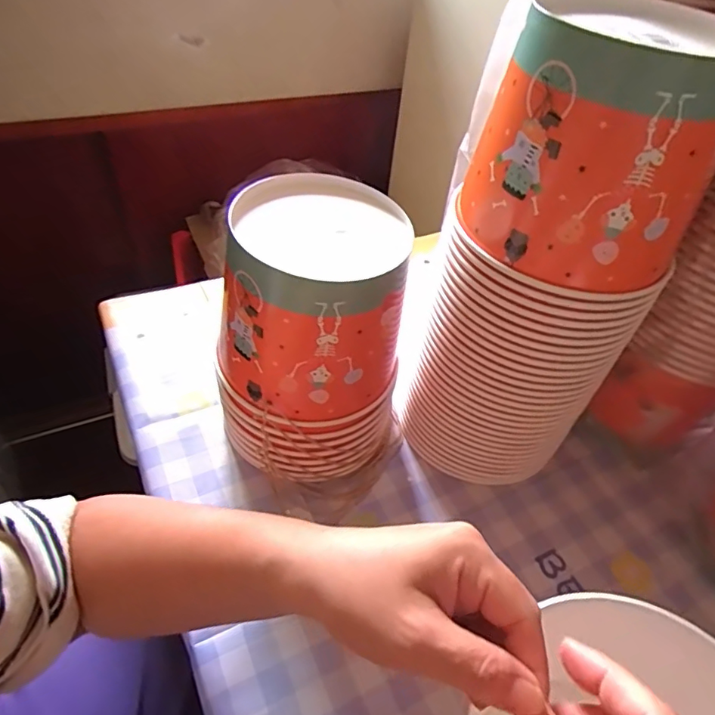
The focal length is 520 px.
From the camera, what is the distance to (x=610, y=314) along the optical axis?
1.301 ft

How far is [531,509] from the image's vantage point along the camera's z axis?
0.48m

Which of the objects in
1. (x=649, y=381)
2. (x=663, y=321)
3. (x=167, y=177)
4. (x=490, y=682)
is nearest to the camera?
(x=490, y=682)

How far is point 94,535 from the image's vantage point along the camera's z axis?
1.027ft

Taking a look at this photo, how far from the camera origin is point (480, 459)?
0.48 metres

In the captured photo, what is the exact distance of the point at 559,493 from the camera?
0.50m

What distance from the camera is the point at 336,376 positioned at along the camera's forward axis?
38.9 centimetres

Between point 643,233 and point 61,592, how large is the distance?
0.39 metres

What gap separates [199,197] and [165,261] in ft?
0.53

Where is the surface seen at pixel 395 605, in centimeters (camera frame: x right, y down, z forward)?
(1.6, 10.3, 21.9)

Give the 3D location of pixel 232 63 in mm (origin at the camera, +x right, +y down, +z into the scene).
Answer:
(-250, -586, 1046)

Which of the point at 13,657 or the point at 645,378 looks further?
the point at 645,378

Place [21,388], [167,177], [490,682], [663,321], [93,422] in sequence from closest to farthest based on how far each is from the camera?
1. [490,682]
2. [663,321]
3. [167,177]
4. [21,388]
5. [93,422]

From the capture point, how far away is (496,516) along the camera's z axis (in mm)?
474

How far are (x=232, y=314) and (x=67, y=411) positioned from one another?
3.449 feet

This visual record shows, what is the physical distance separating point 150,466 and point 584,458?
41.9 cm

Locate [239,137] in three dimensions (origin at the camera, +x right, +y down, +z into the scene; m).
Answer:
(-0.222, -0.412, 0.982)

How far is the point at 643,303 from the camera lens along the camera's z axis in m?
0.39

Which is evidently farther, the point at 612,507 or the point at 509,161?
the point at 612,507

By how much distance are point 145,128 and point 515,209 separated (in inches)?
30.77

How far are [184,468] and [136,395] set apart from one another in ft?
0.33

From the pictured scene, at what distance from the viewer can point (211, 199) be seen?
1032 mm
